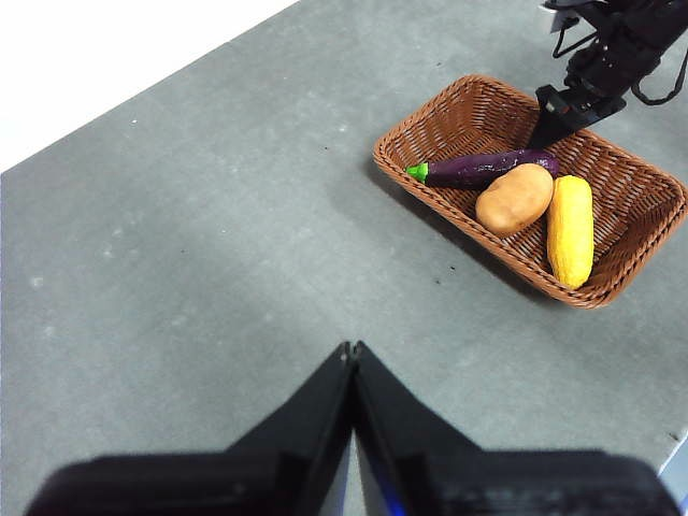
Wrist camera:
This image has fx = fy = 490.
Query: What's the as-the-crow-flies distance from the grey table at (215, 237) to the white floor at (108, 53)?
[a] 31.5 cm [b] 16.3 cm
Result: a
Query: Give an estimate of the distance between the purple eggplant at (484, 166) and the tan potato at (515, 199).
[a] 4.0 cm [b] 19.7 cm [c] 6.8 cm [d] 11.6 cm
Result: c
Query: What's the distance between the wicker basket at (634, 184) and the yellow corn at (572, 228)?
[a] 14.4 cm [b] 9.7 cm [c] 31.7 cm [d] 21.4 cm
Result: b
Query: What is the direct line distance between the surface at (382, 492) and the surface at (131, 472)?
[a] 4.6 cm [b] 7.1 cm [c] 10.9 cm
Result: a
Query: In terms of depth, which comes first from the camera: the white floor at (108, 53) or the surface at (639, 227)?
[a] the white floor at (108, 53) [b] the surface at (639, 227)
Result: b
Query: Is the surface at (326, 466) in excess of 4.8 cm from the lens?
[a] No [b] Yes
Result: b
